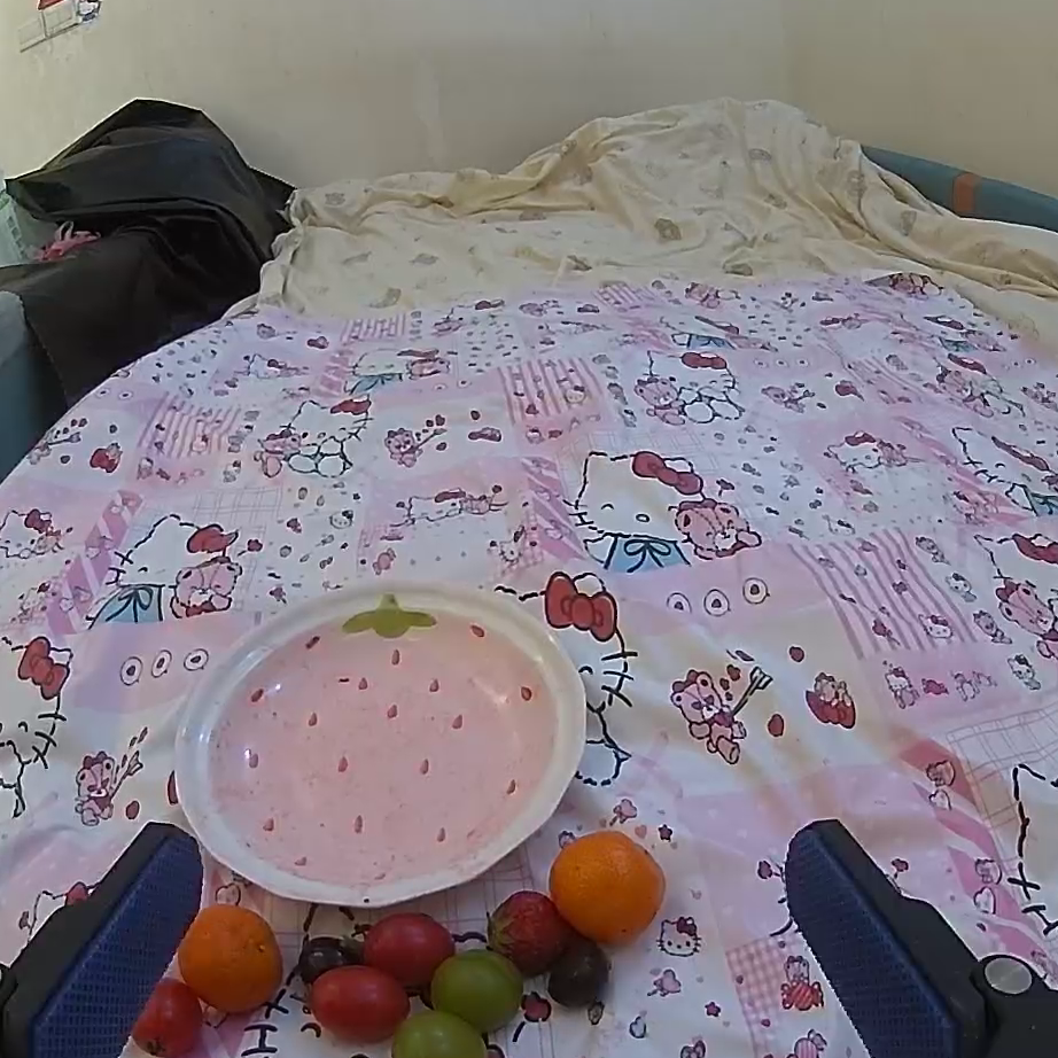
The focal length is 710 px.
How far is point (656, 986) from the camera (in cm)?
23.1
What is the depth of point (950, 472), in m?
0.443
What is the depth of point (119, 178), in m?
0.944
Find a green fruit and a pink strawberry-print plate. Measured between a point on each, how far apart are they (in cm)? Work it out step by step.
Green fruit: at (437, 1051), depth ~ 20.1 cm
Pink strawberry-print plate: at (386, 736), depth ~ 35.2 cm
Offset across the image ~ 9.1 cm
Depth offset = 35.2 - 20.1 = 15.1 cm
Total distance = sqrt(offset across the image**2 + depth offset**2) = sqrt(9.1**2 + 15.1**2) = 17.6 cm
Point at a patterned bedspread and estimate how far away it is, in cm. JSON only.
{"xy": [852, 560], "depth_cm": 37.6}
